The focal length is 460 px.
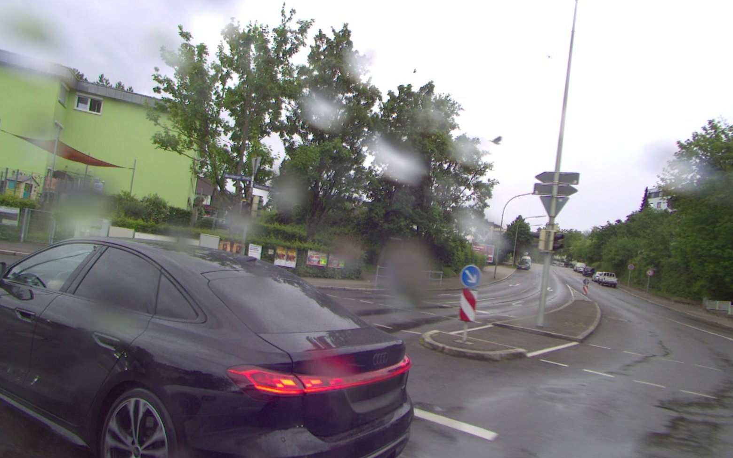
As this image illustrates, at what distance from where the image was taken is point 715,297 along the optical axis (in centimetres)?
3669

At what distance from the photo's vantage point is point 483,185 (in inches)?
1470

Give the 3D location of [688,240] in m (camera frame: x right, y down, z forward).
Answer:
(29.97, 1.03, 43.50)

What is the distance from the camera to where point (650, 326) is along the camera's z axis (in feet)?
67.7

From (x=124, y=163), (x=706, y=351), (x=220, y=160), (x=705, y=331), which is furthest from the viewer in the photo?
(x=124, y=163)

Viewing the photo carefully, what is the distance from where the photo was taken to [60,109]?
112 feet

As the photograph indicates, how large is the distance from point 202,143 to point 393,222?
45.2ft

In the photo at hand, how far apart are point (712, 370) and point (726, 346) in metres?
8.37

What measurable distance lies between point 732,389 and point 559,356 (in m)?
3.08

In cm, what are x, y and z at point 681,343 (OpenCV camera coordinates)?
(1079, 378, 1579)

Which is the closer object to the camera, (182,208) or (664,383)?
(664,383)

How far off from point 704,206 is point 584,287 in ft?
40.9

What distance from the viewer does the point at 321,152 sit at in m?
23.8

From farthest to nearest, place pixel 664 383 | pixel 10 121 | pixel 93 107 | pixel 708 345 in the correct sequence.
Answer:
pixel 93 107 > pixel 10 121 > pixel 708 345 > pixel 664 383

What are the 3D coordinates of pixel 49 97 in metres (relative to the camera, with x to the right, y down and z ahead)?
(-22.18, -8.84, 32.87)

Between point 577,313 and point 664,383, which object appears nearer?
point 664,383

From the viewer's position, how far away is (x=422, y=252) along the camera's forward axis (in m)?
39.4

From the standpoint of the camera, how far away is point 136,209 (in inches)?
1097

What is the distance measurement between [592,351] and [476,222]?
25.4 meters

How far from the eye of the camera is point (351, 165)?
28.7m

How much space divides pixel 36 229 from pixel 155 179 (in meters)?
15.3

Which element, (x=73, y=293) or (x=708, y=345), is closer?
(x=73, y=293)

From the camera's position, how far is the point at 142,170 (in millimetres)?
37113
